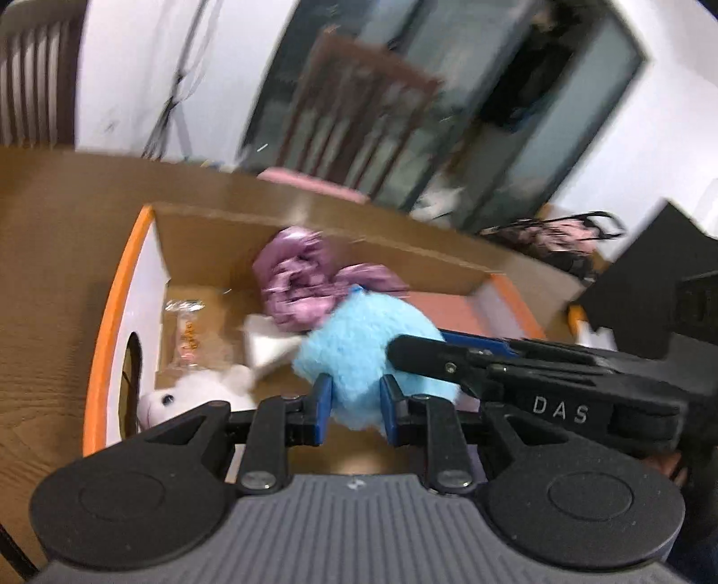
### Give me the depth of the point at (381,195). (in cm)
216.9 cm.

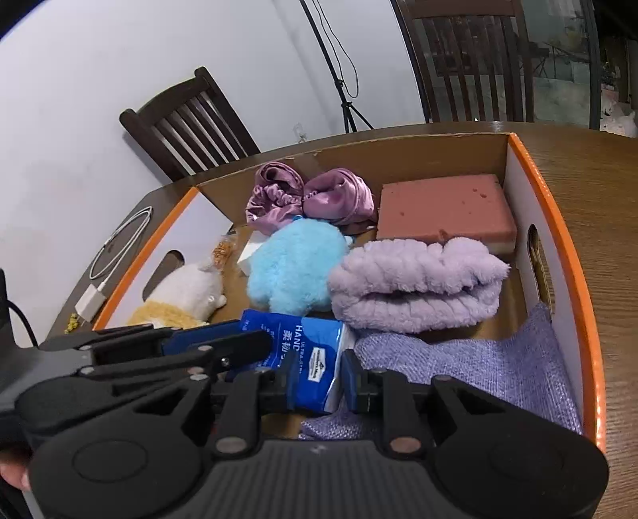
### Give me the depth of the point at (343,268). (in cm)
16.5 cm.

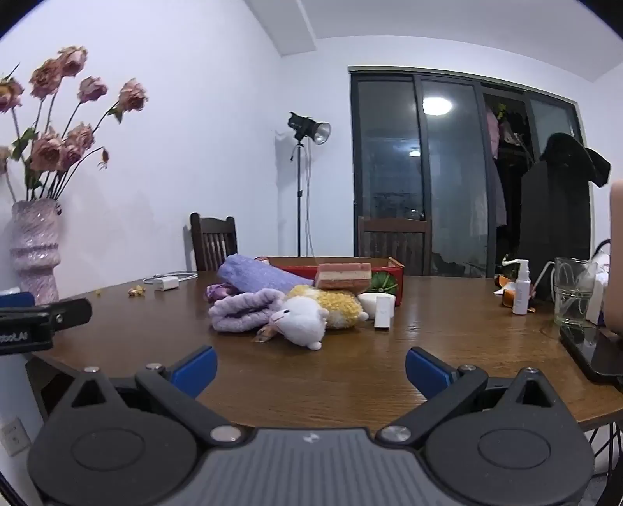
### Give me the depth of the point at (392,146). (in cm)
213.7 cm.

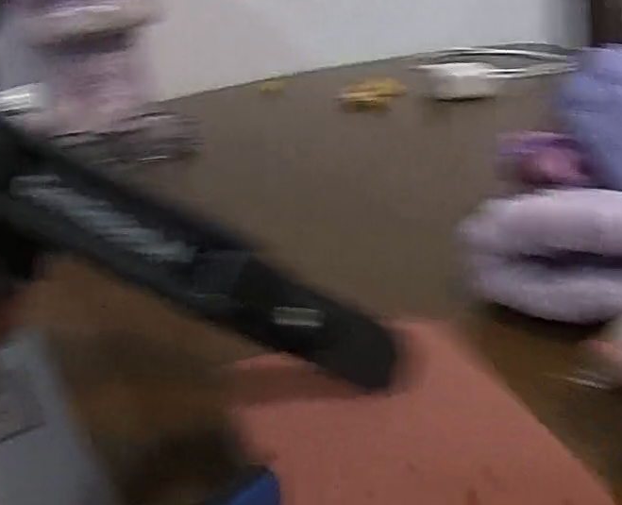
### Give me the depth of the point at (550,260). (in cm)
26.5 cm.

